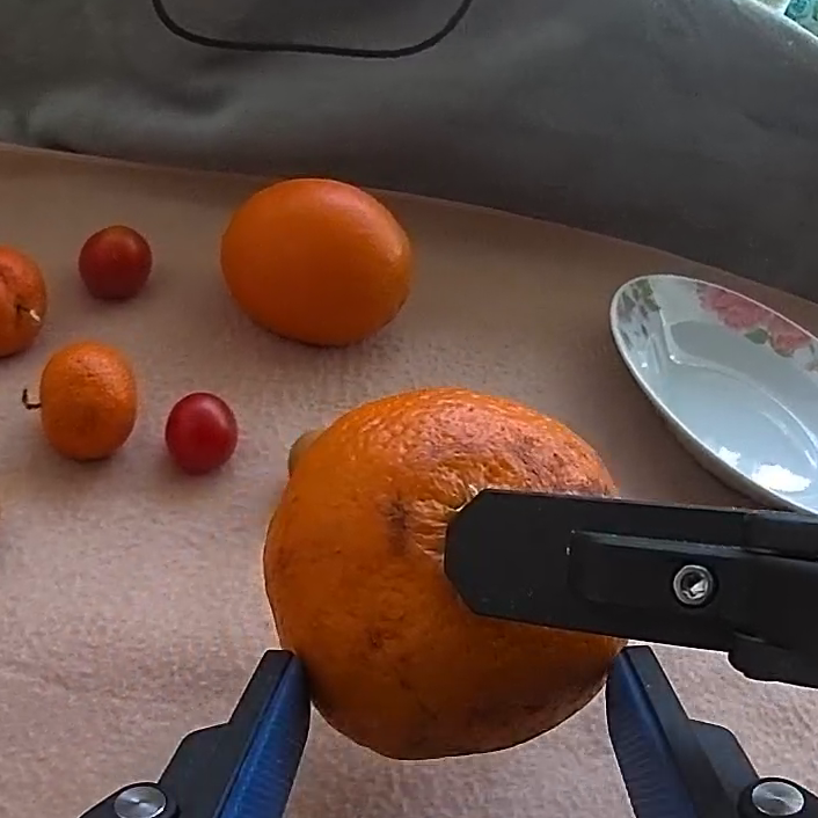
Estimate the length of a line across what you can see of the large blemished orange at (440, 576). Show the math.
True size ≈ 6.6 cm
Opposite edges: (434, 388), (447, 757)
Size in the image = √((447 − 434)² + (757 − 388)²) = 369 px
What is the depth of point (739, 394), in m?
0.346
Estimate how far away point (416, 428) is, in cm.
12.2
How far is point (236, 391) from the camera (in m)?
0.245
